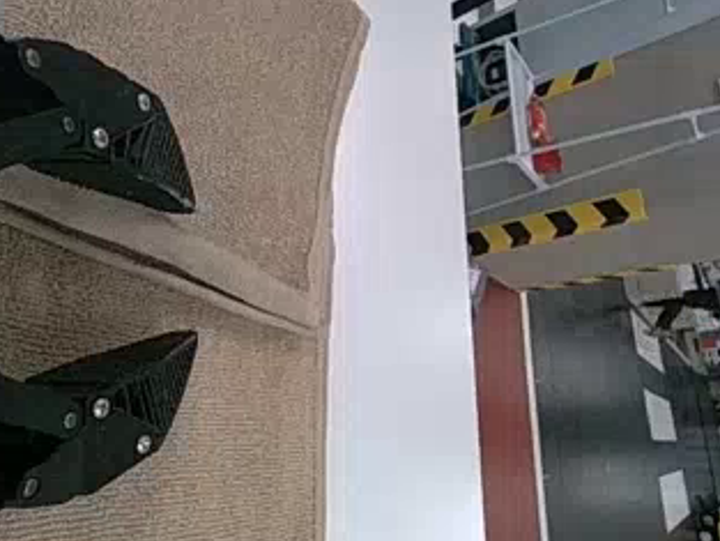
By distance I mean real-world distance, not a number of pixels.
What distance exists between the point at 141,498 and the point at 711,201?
2.066 metres

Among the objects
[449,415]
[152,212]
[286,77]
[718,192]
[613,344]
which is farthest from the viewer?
[613,344]

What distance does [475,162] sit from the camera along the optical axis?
231.0 cm

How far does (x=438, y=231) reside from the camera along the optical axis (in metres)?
0.428

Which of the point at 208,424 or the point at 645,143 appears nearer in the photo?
the point at 208,424

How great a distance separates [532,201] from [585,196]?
20.6 centimetres

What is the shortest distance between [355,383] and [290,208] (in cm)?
11.5

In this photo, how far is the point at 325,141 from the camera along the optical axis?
31.7cm

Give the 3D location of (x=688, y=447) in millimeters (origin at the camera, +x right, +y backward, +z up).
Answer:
(5033, -7463, -2709)

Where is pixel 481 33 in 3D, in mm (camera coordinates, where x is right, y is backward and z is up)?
(621, -2511, 1206)

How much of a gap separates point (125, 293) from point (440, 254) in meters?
0.272

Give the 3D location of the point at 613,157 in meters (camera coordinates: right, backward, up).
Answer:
(0.977, -1.894, 0.435)

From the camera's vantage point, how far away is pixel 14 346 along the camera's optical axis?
17.8cm

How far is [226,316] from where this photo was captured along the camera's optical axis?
24.7 centimetres

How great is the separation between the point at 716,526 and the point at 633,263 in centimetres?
697.4

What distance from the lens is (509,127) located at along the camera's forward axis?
2.233m

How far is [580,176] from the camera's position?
189.6 cm

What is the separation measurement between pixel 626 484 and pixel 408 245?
4.818 m

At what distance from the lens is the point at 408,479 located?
0.333m

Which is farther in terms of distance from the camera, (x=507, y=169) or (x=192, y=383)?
(x=507, y=169)

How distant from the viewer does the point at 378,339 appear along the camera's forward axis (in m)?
0.338

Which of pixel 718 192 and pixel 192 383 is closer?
pixel 192 383

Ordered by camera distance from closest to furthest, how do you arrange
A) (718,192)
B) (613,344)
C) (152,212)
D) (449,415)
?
(152,212) → (449,415) → (718,192) → (613,344)
